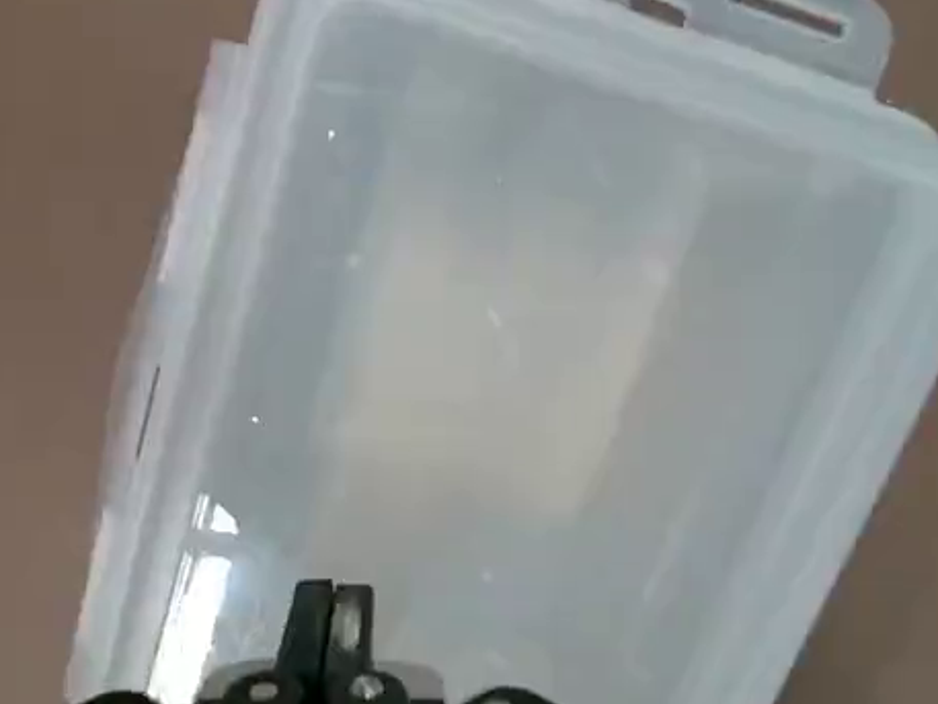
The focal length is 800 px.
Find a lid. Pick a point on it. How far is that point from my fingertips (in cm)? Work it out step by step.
Where the fingertips would meet: pixel (336, 614), depth ≈ 15.6 cm
Lid: pixel (567, 300), depth ≈ 27.6 cm
Forward = object depth - fingertip depth = 27.6 - 15.6 = 12.0 cm
Right of the fingertips ≈ 7.3 cm
Down from the fingertips ≈ -6.7 cm
Distance = √(forward² + right² + down²) = √(12.0² + 7.3² + (-6.7)²) = 15.6 cm
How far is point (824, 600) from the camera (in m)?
0.292
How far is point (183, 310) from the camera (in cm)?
25.8
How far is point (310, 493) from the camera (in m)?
0.293
